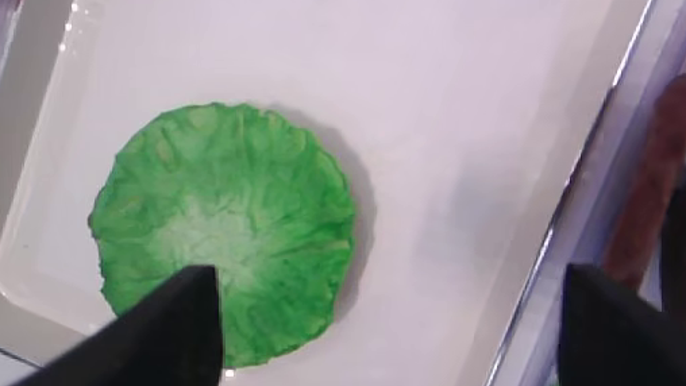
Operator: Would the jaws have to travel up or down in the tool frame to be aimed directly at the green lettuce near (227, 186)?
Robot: down
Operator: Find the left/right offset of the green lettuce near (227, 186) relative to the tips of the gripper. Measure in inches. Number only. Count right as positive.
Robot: -2.8
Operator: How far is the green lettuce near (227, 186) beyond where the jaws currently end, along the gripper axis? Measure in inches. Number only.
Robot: 6.5
